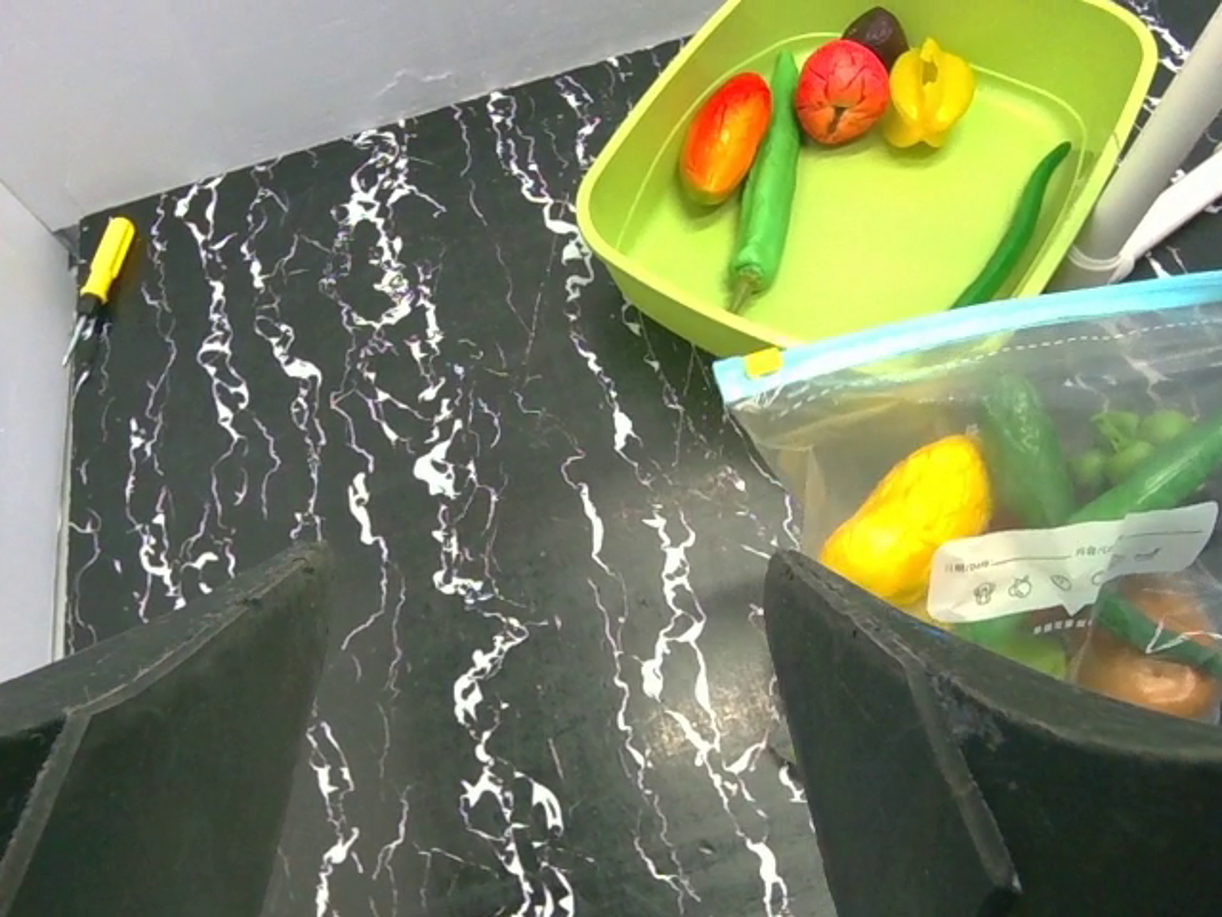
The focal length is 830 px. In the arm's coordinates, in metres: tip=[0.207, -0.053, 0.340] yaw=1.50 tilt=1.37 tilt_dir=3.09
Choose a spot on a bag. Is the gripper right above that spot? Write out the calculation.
Bag: at (1062, 459)
Where the gripper would land: (630, 789)
Error right in the picture ≈ 0.188 m
Error up in the picture ≈ 0.106 m
Picture right, in the arm's axes = (cos(yaw), sin(yaw)) = (cos(1.50), sin(1.50)) = (0.071, 0.997)
Picture up, in the arm's axes = (-sin(yaw), cos(yaw)) = (-0.997, 0.071)
Move = error right · picture right + error up · picture up = 0.188 · (0.071, 0.997) + 0.106 · (-0.997, 0.071) = (-0.092, 0.195) m
Target = tip + move = (0.207, -0.053) + (-0.092, 0.195) = (0.115, 0.142) m
Distance to move = √((-0.092)² + 0.195²) = 0.216 m
Lined up (within 0.02 m)? 0.216 ≥ 0.02, so no
